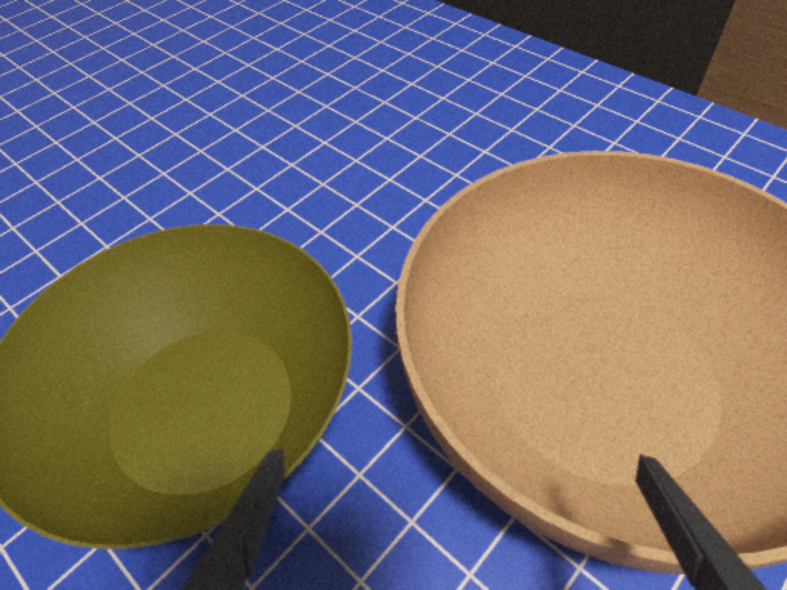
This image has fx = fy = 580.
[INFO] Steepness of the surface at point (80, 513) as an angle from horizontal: 54°
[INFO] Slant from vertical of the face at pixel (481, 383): 61°
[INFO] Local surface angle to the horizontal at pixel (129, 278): 57°
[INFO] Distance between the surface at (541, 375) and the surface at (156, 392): 16 cm
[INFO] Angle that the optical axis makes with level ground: 52°
